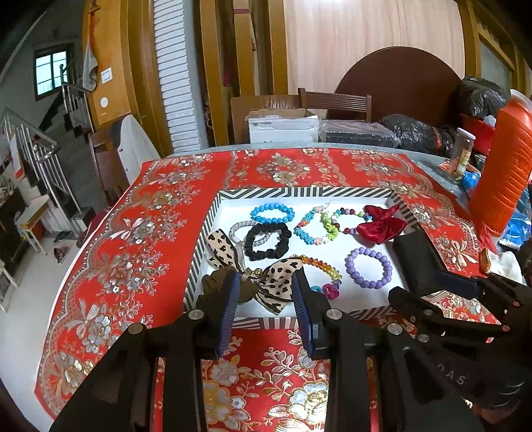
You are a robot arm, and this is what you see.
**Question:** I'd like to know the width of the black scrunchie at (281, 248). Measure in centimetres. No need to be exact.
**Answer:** 6 centimetres.

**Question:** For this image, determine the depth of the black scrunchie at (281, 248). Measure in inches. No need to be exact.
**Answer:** 11 inches.

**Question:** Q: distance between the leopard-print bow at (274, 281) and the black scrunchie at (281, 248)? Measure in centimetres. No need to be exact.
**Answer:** 7 centimetres.

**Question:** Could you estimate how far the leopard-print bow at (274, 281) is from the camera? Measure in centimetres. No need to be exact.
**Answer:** 22 centimetres.

